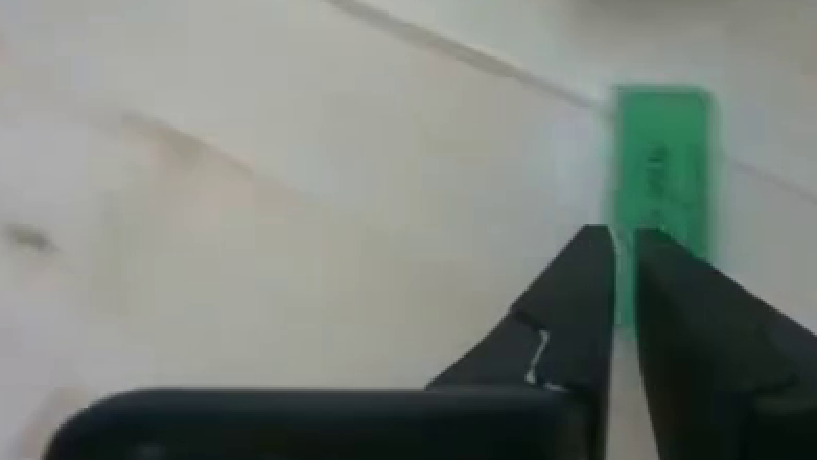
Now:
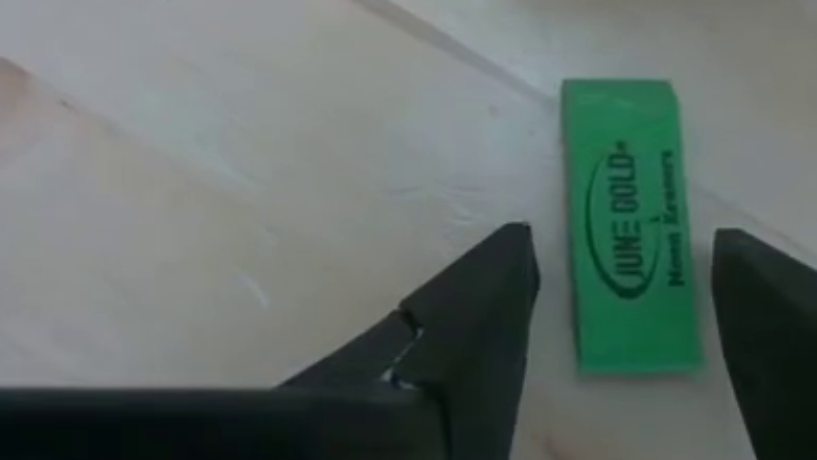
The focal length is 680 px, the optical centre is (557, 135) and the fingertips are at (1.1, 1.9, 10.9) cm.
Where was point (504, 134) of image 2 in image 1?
[567, 144]
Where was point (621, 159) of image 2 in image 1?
[657, 155]
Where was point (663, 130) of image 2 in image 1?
[690, 129]
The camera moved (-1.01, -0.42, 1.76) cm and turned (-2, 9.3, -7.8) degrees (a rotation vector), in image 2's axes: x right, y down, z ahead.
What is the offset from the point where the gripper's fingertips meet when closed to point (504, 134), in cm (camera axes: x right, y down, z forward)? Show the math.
Match in image 1: (567, 144)
Lens distortion: small
Without the rotation = (567, 144) rotated by (2, -9.3, 7.8) degrees = (457, 114)
Parallax in x = 457 - 504 = -47 px
Pixels from centre = 457 - 557 = -100 px
Depth = (focal length * move right - pixels from centre * move ahead) / parallax = (680 * (-1.01) - (-100) * 1.76) / (-47) = (-686.8 - (-176)) / (-47) = -510.8 / (-47) = 10.9 cm
Right of the camera = (x - centre x) * depth / focal length = (504 - 557) * 10.9 / 680 = -0.8 cm
Down from the camera = (y - centre y) * depth / focal length = (134 - 135) * 10.9 / 680 = 0.0 cm
From the fingertips = (right, down, depth) - fingertips = (-0.8, 0.0, 10.9) - (1.1, 1.9, 10.9) = (-1.9, -1.9, 0.0) cm
Between the fingers? maybe
